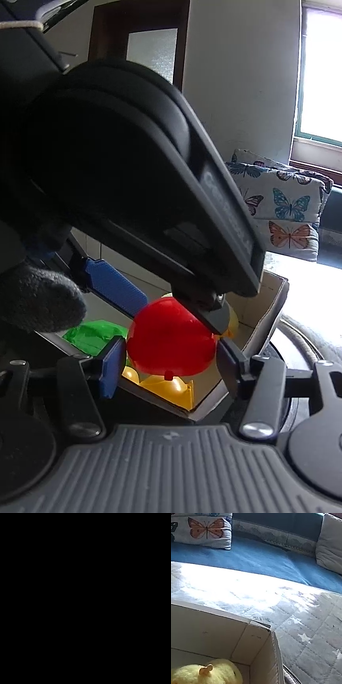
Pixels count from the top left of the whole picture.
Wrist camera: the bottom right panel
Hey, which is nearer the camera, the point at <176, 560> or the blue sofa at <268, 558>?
point at <176, 560>
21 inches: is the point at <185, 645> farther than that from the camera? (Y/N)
N
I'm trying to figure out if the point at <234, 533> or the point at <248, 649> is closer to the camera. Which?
point at <248, 649>
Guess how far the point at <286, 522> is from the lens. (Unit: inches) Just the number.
72.0
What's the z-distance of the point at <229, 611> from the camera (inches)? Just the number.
15.6
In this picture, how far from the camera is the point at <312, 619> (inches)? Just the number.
18.4
